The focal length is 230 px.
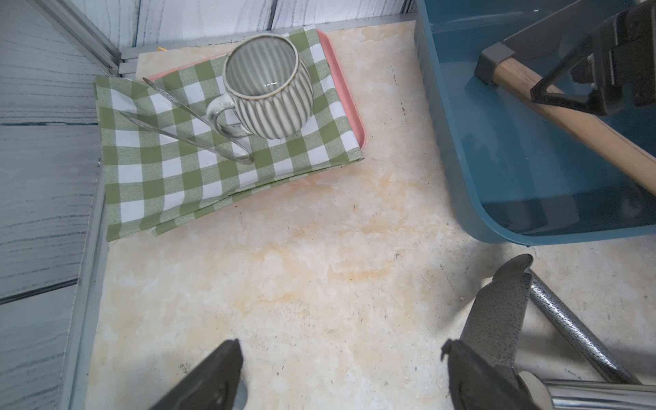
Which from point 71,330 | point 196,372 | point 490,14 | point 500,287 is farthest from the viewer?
point 490,14

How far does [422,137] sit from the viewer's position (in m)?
0.31

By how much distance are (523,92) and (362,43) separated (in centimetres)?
22.6

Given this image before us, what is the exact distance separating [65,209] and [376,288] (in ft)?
1.43

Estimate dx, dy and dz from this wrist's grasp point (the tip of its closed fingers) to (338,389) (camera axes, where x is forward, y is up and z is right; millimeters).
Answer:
(143, -118, 3)

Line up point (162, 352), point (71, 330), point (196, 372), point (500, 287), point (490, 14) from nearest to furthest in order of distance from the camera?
point (196, 372) → point (500, 287) → point (162, 352) → point (71, 330) → point (490, 14)

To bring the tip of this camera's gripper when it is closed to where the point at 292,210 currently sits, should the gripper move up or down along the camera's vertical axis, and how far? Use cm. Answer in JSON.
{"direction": "up", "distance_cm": 5.7}

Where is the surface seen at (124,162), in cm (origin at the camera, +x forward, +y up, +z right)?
(29.1, 6.4, -26.7)

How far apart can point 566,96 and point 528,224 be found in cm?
12.9

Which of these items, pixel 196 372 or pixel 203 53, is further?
pixel 203 53

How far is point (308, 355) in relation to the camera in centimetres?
24.7

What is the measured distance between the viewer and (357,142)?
0.30 m

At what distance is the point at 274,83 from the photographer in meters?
0.29

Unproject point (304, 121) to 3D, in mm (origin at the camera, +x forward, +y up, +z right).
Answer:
(286, 110, -37)

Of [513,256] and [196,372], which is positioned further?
[513,256]

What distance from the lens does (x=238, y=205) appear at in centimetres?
29.3

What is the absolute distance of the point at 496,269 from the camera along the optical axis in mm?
262

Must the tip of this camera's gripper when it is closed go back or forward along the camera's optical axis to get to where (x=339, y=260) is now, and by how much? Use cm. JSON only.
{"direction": "forward", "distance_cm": 17.6}

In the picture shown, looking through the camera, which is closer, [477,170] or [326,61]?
[477,170]

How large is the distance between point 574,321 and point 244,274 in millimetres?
343

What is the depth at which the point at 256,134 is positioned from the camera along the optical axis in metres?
0.28

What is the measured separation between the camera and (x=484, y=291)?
247 millimetres

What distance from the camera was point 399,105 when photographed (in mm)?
321

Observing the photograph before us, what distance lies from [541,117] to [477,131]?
8.6cm

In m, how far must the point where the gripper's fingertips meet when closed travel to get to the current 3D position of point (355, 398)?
0.19

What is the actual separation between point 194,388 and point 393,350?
224 mm

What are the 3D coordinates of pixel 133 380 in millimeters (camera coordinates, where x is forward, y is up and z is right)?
(248, -167, -219)
